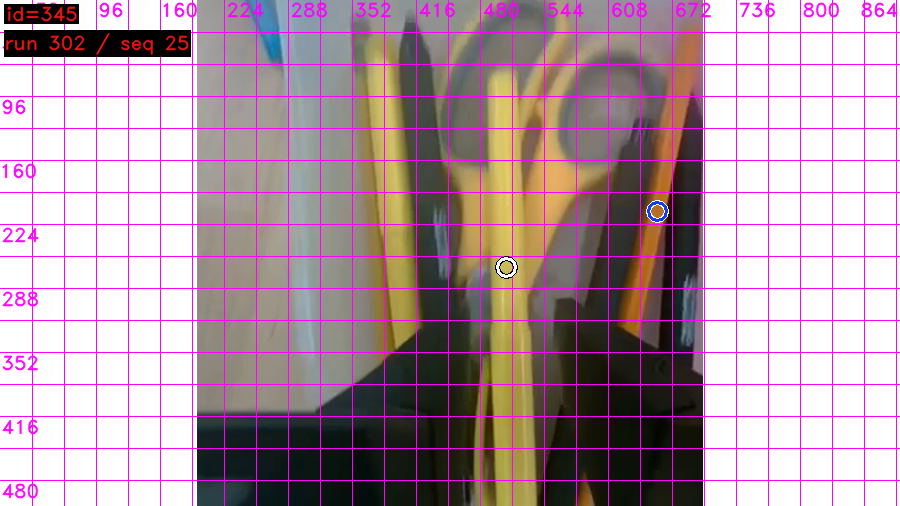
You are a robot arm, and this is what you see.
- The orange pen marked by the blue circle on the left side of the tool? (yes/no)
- No
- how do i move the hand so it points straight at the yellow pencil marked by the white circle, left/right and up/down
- Left: 0.1 cm; up: 0.6 cm
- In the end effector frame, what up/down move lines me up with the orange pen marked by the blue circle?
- Up: 1.9 cm
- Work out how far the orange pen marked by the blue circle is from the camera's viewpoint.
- Approximately 13.7 cm
